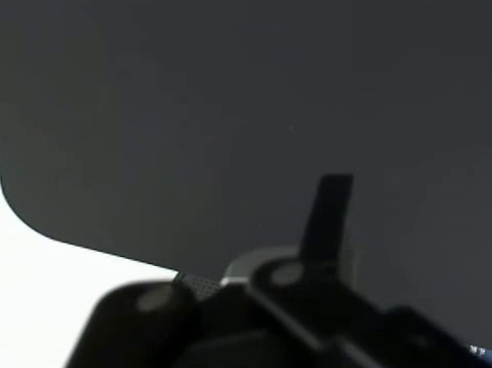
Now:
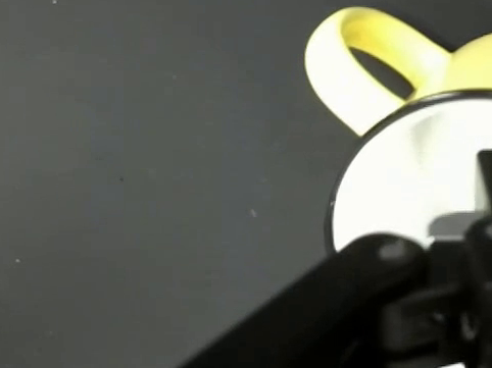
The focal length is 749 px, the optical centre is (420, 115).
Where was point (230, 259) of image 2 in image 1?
out of view
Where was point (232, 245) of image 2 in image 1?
out of view
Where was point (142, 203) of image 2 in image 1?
out of view
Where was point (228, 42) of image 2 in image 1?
out of view
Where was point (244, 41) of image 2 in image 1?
out of view
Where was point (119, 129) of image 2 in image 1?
[479, 62]
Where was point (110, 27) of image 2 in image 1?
[466, 3]
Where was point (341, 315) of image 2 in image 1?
on the gripper
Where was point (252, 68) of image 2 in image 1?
out of view
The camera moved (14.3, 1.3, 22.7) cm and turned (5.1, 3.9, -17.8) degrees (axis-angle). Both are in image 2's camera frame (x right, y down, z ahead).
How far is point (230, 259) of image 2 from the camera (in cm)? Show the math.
Same point in image 1: out of view, so can't triangulate
Estimated depth: about 34.6 cm
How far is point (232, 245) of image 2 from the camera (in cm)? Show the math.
Same point in image 1: out of view, so can't triangulate
Estimated depth: about 34.2 cm
